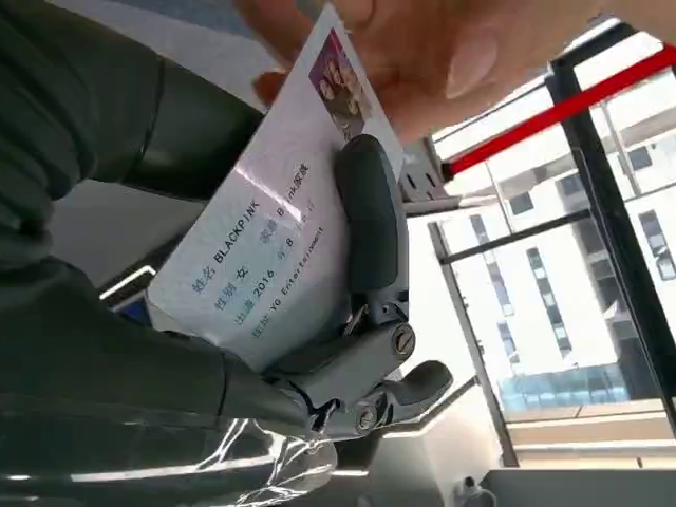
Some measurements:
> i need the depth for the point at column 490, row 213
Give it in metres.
3.634m
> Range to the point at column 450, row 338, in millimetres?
3578mm
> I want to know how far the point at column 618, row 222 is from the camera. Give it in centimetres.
297.5cm
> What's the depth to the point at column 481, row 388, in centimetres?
363.2cm
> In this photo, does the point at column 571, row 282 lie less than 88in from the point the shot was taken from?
no
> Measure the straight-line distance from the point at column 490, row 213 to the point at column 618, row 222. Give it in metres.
0.947m
